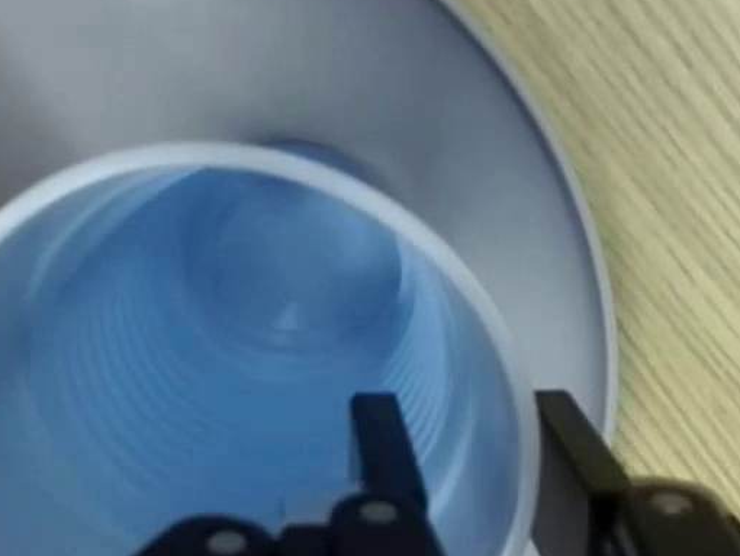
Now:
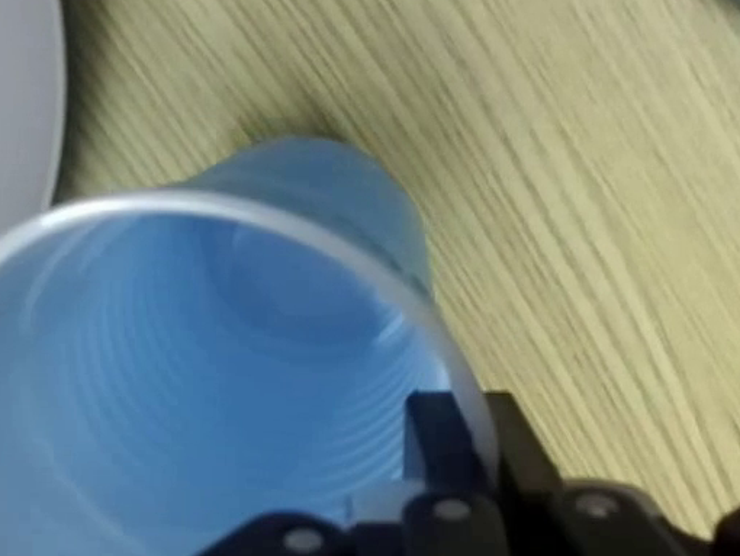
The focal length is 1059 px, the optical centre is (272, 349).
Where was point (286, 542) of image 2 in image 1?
on the gripper
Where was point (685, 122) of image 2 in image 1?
out of view
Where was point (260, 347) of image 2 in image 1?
out of view
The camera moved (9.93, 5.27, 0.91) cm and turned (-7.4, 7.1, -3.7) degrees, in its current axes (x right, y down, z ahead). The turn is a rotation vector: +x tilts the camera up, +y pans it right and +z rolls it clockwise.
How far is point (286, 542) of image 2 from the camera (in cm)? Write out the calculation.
Same point in image 1: it moves with the camera, so can't triangulate
Depth ~ 12.0 cm
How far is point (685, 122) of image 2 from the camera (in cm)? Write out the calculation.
Same point in image 1: out of view, so can't triangulate
Depth ~ 26.9 cm
